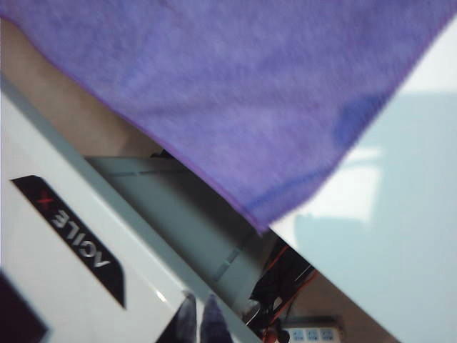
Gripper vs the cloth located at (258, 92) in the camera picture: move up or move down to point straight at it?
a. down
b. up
b
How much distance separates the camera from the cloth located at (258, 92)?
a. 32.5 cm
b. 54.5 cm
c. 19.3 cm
c
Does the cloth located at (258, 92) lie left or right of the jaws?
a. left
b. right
b
